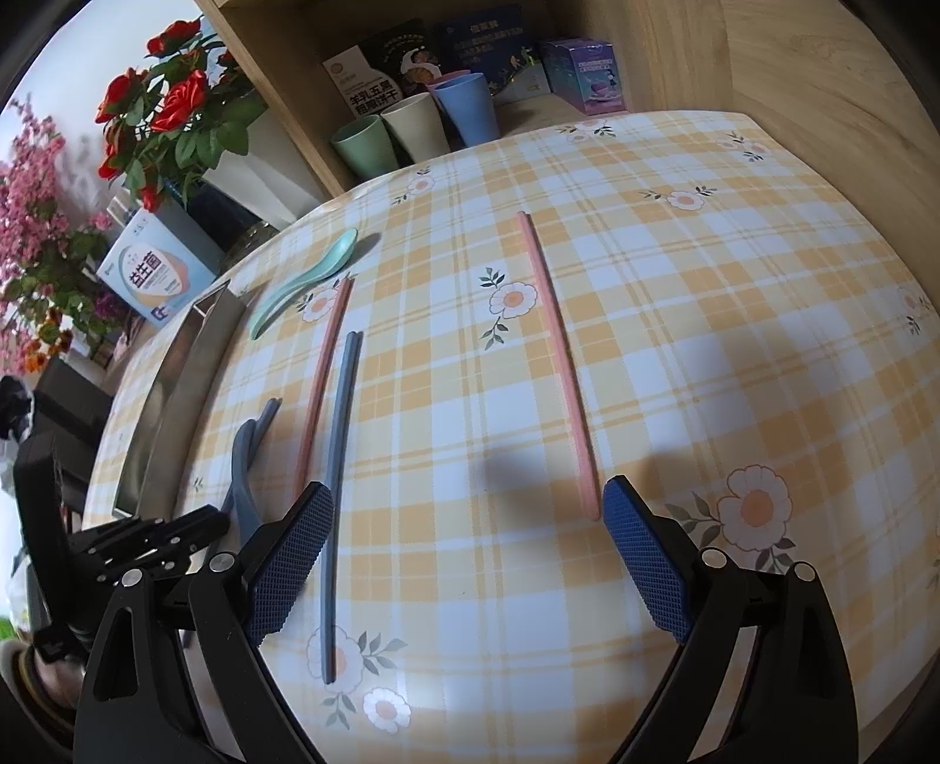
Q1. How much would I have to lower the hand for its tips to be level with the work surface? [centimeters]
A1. approximately 3 centimeters

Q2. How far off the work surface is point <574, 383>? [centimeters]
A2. approximately 0 centimeters

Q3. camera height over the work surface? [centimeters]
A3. approximately 16 centimeters

